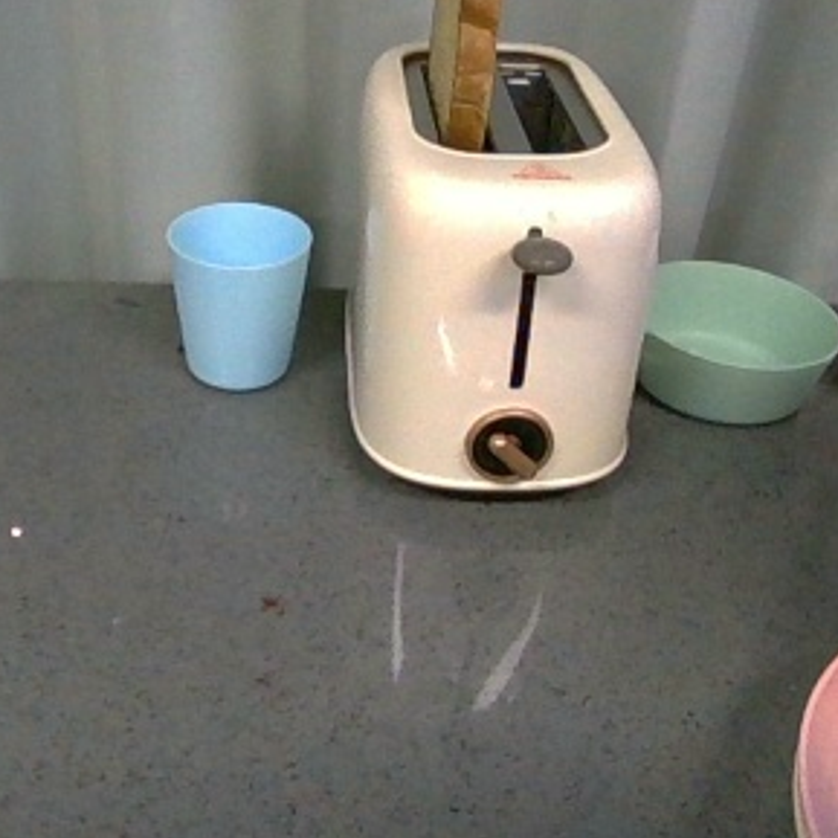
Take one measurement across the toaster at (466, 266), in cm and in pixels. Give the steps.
Real size ≈ 12.9 cm
Edge pixels: (360, 258), (652, 280)
Size in the image = sqrt((652 - 360)^2 + (280 - 258)^2) = 293 px
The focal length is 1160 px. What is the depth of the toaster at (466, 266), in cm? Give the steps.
Distance from the camera = focal length * real size / size in the image = 1160 * 12.9 / 293 = 51.1 cm
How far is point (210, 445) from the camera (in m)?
0.599
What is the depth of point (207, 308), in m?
0.609
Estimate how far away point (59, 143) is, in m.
0.725
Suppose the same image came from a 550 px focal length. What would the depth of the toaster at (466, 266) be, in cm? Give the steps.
Distance from the camera = focal length * real size / size in the image = 550 * 12.9 / 293 = 24.2 cm
